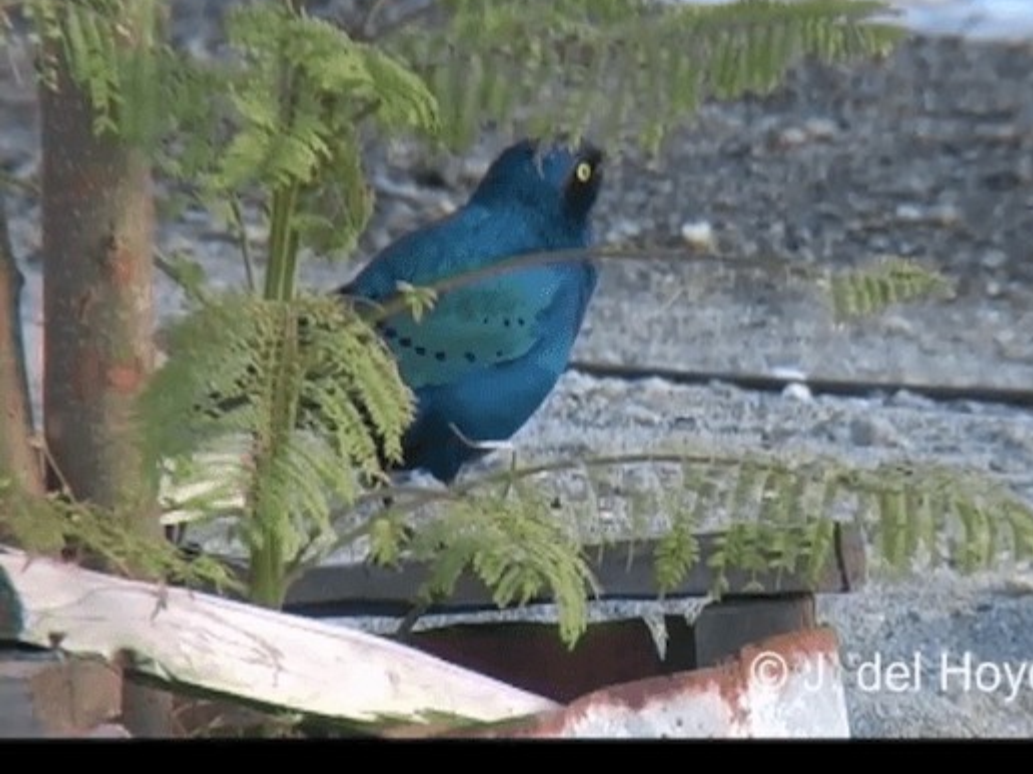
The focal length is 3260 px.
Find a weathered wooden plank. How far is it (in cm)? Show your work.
Location: (609, 573)
Edges: (285, 597), (861, 569)
Apparent span = √((861 - 285)² + (597 - 569)²) = 577 px
Actual span ≈ 24.1 cm
Distance from the camera = focal length × actual span / apparent span = 3260 × 24.1 / 577 = 136.2 cm
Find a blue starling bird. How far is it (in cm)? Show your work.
Location: (493, 313)
Edges: (417, 469), (553, 145)
Apparent span = √((553 - 417)² + (469 - 145)²) = 351 px
Actual span ≈ 15.1 cm
Distance from the camera = focal length × actual span / apparent span = 3260 × 15.1 / 351 = 140.2 cm
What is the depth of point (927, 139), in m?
1.47
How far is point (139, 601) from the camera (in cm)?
116.8
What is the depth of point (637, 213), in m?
1.46
